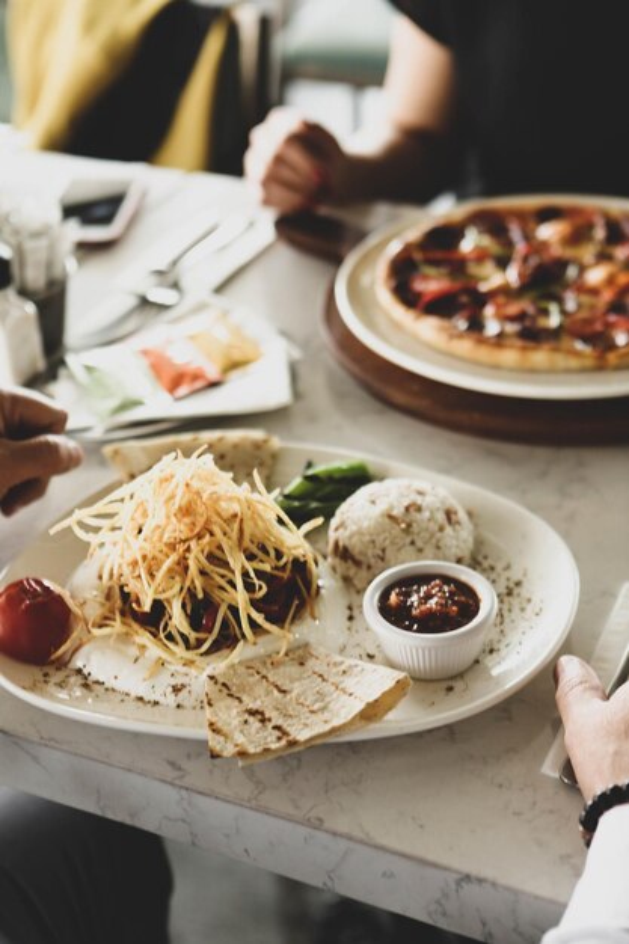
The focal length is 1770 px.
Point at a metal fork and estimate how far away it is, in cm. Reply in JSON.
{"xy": [165, 285], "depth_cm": 137.2}
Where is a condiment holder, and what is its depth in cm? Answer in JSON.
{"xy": [432, 643], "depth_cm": 92.2}
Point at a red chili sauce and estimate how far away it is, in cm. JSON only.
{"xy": [429, 603], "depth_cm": 94.9}
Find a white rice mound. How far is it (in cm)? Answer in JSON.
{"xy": [397, 530], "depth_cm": 100.1}
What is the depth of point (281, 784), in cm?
91.1
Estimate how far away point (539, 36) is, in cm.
156.1
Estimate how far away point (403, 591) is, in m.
0.96
